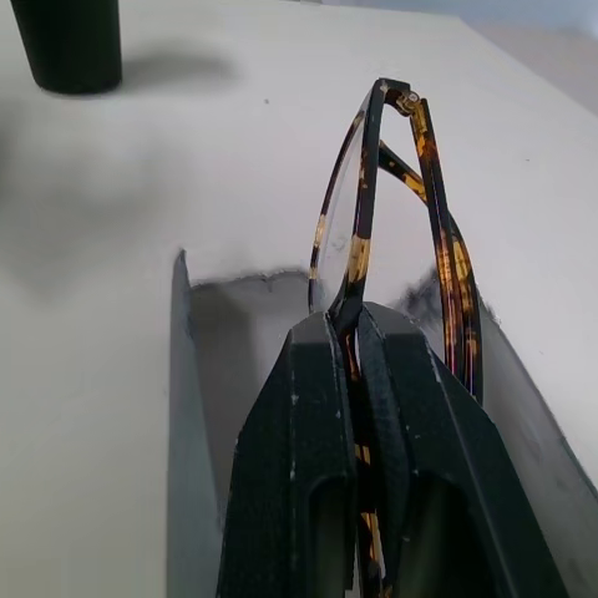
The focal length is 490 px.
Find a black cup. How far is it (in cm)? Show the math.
Position in the image: (74, 44)
Edge pixels: (25, 47), (120, 47)
Size in pixels = 120 - 25 = 95 px
Physical size: about 5.8 cm
Depth = focal length * physical size / size in pixels = 490 * 5.8 / 95 = 29.9 cm
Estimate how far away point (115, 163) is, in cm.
27.5
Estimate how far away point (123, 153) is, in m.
0.28
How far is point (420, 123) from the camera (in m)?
0.10
